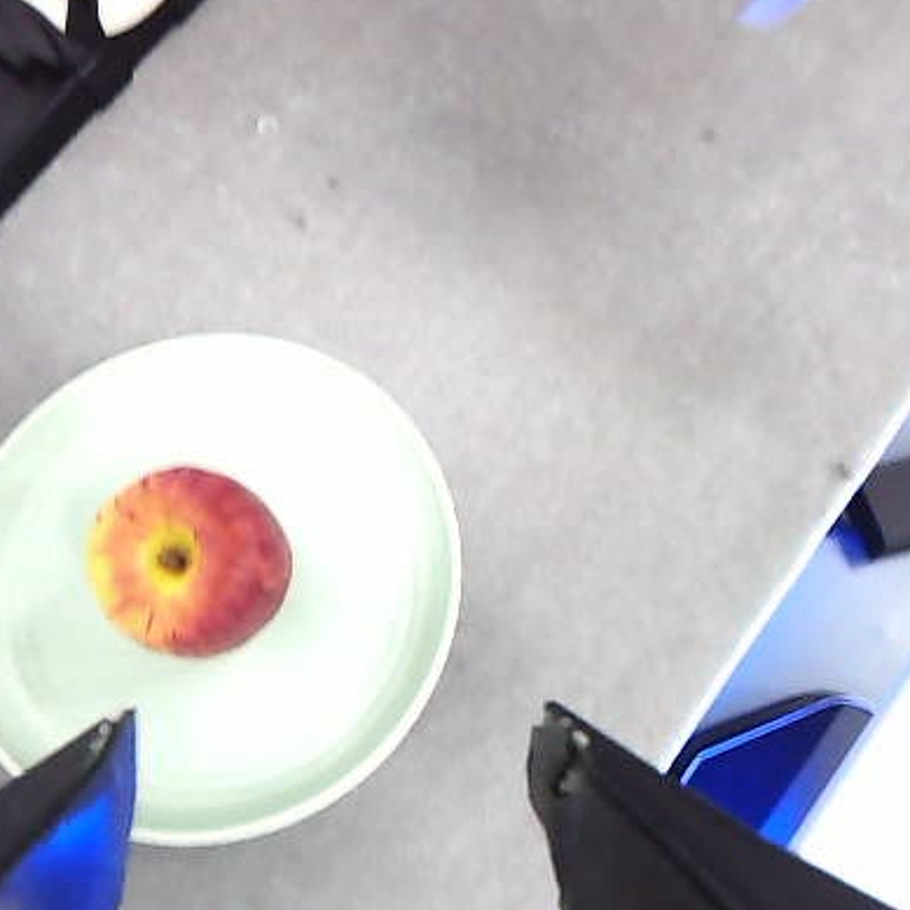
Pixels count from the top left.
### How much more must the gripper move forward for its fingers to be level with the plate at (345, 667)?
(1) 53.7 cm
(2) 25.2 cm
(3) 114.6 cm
(2) 25.2 cm

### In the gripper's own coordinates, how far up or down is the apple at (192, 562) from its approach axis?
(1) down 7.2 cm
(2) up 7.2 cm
(1) down 7.2 cm

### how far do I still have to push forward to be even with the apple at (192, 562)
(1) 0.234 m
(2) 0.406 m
(1) 0.234 m

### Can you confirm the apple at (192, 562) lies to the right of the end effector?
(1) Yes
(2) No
(2) No

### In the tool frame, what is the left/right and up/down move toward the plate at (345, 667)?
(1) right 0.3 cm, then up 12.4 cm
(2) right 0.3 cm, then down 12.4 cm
(2) right 0.3 cm, then down 12.4 cm

